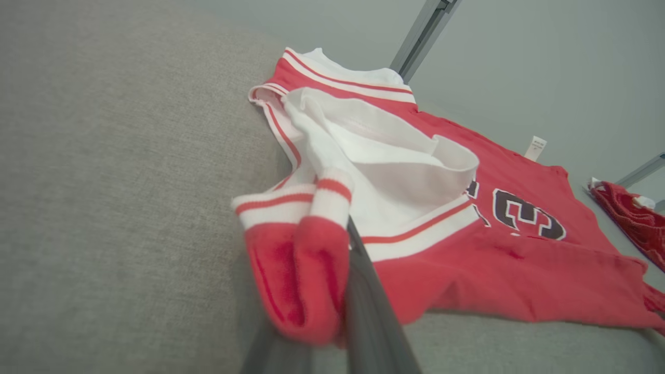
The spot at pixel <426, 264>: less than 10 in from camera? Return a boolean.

true

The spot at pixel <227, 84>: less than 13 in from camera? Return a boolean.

true

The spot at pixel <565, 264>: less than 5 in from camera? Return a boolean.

false

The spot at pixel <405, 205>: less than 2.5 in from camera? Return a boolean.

false

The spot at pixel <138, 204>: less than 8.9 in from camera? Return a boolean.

true

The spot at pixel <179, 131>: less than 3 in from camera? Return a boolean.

false

